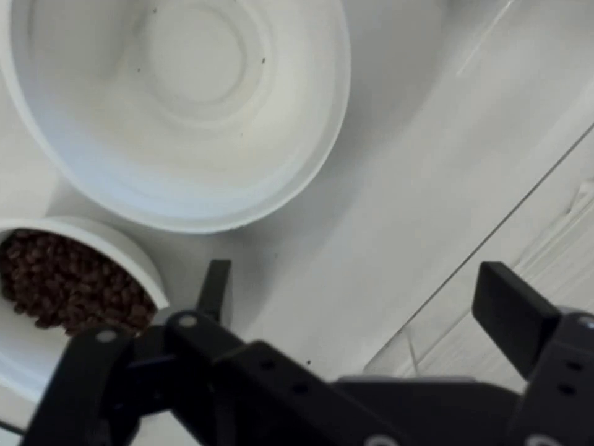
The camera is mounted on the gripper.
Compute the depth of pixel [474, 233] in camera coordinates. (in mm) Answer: about 283 mm
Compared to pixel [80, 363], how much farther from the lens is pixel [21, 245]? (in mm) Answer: about 181 mm
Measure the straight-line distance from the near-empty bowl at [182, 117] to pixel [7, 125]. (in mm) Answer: about 110 mm
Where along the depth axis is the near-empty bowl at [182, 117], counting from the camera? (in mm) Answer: about 252 mm
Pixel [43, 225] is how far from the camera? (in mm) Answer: about 237 mm
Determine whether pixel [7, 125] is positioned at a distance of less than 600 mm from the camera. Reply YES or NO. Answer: YES
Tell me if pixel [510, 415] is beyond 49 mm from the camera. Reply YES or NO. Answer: YES
